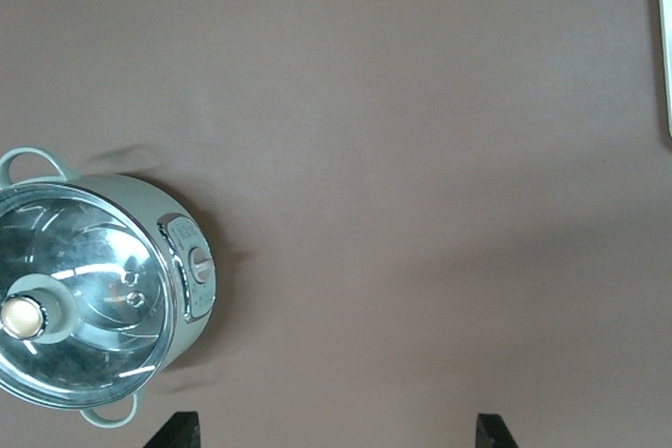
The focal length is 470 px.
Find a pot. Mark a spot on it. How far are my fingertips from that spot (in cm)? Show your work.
Where the fingertips would meet: pixel (337, 439), depth ≈ 16.4 cm
Pot: pixel (95, 269), depth ≈ 51.7 cm
Forward = object depth - fingertip depth = 51.7 - 16.4 = 35.3 cm
Right of the fingertips ≈ -29.1 cm
Down from the fingertips ≈ -5.4 cm
Straight-line distance = sqrt(forward^2 + right^2 + down^2) = sqrt(35.3^2 + (-29.1)^2 + (-5.4)^2) = 46.1 cm
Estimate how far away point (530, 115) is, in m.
0.558
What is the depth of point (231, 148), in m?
0.575
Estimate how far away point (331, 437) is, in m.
0.650
